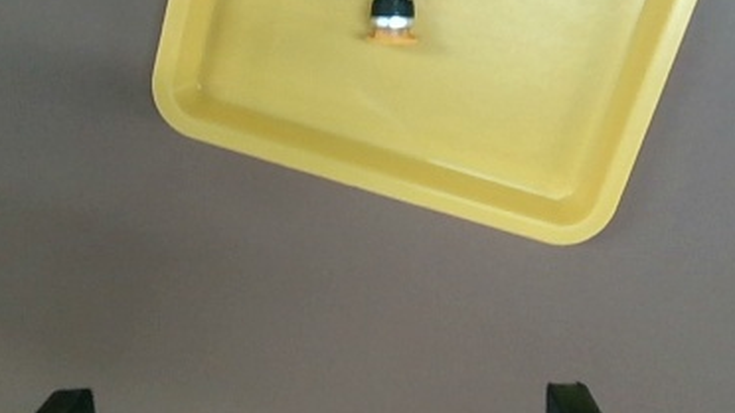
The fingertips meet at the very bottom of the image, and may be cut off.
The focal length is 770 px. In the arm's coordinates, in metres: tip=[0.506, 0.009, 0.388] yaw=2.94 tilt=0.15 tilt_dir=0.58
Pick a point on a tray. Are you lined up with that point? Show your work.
Tray: pixel (526, 80)
Where the gripper would land: (409, 83)
Error right in the picture ≈ 0.081 m
Error up in the picture ≈ 0.003 m
Picture right, in the arm's axes = (cos(yaw), sin(yaw)) = (cos(2.94), sin(2.94)) = (-0.980, 0.200)
Picture up, in the arm's axes = (-sin(yaw), cos(yaw)) = (-0.200, -0.980)
Move = error right × picture right + error up × picture up = 0.081 × (-0.980, 0.200) + 0.003 × (-0.200, -0.980) = (-0.080, 0.013) m
Goal = tip + move = (0.506, 0.009) + (-0.080, 0.013) = (0.426, 0.022) m
Length of the move = √((-0.080)² + 0.013²) = 0.081 m
Lined up (within 0.02 m)? 0.081 ≥ 0.02, so no
